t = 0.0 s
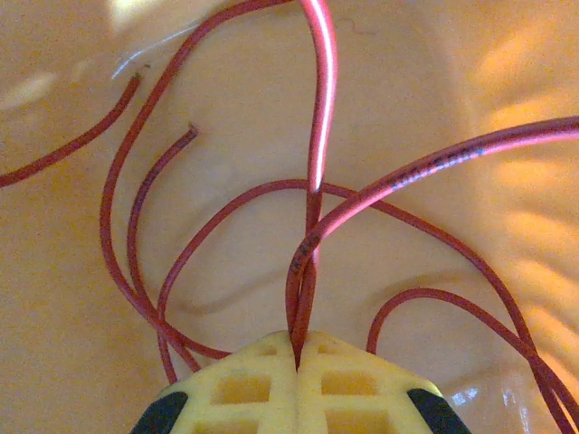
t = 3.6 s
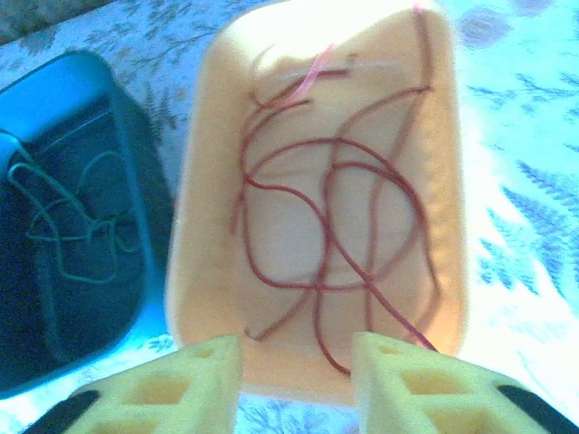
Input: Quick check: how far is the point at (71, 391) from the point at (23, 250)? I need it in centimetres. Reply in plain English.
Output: roughly 13.1 cm
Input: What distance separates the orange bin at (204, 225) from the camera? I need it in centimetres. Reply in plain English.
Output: Its depth is about 23.5 cm.
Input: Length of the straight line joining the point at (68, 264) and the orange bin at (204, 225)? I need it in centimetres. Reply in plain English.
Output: Straight line: 15.9 cm.
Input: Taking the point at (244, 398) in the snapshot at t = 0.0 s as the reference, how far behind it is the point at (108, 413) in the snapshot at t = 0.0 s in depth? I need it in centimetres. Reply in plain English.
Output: By about 4.7 cm.
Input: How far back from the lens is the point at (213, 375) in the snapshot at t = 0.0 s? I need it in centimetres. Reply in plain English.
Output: Depth: 6.9 cm.
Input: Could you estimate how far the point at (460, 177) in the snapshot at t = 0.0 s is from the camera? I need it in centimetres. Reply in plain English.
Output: It's roughly 11.0 cm from the lens.
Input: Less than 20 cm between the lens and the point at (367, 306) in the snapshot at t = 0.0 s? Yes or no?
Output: yes
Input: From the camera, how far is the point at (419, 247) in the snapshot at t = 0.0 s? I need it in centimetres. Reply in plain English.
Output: Estimated at 11.7 cm.
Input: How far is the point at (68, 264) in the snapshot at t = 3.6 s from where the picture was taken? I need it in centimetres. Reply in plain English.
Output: Depth: 30.6 cm.
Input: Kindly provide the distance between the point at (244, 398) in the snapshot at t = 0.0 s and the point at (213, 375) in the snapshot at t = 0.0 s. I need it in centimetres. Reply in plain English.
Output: They're about 0.8 cm apart.
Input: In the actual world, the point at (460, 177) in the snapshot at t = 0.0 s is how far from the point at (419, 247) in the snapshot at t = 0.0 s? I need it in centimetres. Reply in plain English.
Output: Roughly 2.6 cm.
